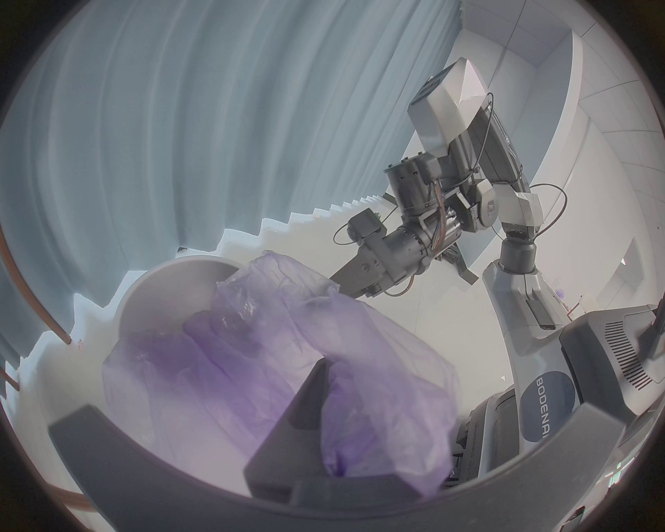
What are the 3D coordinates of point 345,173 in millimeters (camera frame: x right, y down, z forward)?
(81, -590, 1065)

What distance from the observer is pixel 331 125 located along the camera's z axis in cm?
69.0

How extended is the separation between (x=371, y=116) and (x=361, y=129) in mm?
133

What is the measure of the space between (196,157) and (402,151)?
2.10 metres

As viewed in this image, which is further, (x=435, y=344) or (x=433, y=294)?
(x=433, y=294)

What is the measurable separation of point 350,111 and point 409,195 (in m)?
0.82

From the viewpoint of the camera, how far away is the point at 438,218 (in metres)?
0.21

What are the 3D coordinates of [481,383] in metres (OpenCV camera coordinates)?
(0.660, 0.520, 0.558)

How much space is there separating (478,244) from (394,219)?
821mm

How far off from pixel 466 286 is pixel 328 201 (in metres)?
1.23

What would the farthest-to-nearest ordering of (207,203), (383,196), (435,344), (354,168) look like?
(383,196) > (354,168) > (435,344) > (207,203)

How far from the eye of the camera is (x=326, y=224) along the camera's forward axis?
3.445 ft

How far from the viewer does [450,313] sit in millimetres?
844

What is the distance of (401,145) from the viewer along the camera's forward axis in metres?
1.65

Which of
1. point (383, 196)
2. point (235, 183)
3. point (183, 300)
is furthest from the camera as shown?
point (383, 196)

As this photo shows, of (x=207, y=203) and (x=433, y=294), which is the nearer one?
(x=207, y=203)

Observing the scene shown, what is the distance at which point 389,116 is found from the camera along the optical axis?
101.7cm

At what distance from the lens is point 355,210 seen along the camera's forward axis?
4.754 feet

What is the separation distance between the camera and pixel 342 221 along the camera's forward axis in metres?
1.18

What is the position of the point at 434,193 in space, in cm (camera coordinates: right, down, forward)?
(12.2, -8.8, 18.9)

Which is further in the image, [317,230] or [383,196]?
[383,196]

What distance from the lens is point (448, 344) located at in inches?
26.14

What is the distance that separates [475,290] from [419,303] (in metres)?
0.86
